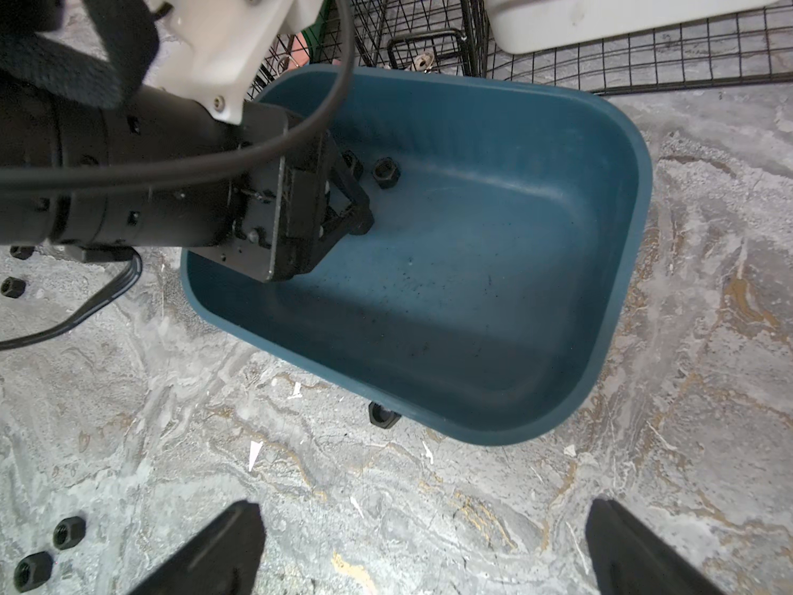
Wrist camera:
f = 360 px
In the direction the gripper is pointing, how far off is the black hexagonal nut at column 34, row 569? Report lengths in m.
0.094 meters
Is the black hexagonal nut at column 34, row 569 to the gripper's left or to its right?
Left
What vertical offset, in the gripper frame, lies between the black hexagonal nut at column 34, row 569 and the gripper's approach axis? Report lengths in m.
0.189 meters down
